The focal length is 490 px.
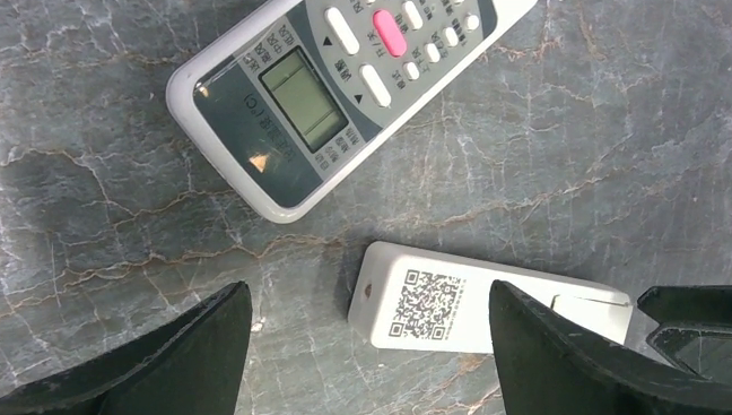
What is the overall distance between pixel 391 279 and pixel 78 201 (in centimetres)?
9.7

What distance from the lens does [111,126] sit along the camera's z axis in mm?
137

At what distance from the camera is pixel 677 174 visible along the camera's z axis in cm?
27.4

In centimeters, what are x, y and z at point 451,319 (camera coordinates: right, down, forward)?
(3.3, 4.3, 18.3)

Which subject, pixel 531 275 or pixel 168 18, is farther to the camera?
pixel 531 275

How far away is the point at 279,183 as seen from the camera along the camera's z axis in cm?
14.5

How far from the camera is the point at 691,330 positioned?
198mm

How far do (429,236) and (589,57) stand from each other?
11.2 centimetres

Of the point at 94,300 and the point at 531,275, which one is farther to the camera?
the point at 531,275

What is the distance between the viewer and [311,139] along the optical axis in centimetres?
14.8

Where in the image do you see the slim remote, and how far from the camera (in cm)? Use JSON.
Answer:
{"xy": [430, 307], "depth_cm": 17.7}

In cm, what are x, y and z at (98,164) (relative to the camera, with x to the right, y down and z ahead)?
(-7.4, -1.2, 13.7)

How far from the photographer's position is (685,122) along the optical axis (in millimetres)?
268

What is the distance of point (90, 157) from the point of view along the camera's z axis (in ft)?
0.445

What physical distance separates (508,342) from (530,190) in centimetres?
11.1

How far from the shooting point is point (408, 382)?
20.8 cm

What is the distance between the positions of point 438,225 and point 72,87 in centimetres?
13.2

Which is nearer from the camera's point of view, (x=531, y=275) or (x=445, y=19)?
(x=445, y=19)
